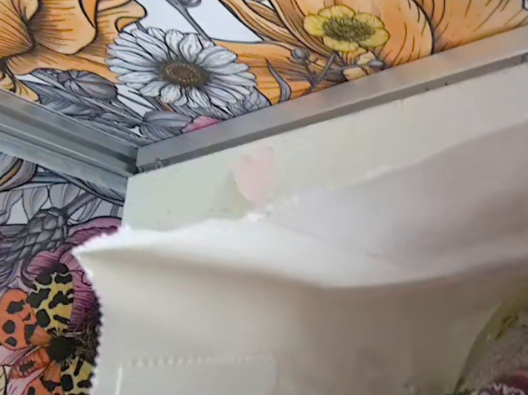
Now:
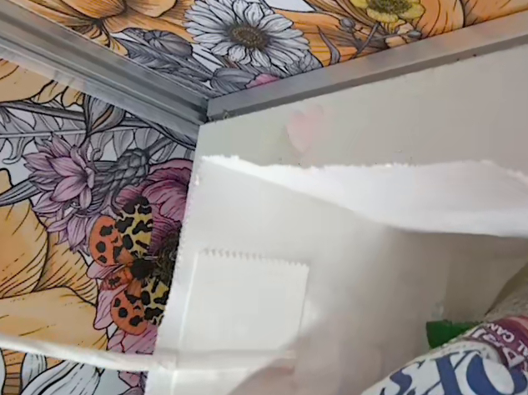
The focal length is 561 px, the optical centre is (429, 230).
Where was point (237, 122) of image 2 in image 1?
[173, 172]
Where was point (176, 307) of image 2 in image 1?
out of view
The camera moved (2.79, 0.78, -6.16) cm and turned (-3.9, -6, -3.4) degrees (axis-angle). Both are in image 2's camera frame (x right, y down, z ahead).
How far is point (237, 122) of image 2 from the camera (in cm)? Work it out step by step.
Match in image 1: (173, 172)
Lens distortion: small, but non-square pixels can throw off triangulation
Depth ≈ 64.6 cm
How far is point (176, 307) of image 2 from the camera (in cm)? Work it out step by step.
Match in image 1: out of view, so can't triangulate
Depth ≈ 19.6 cm
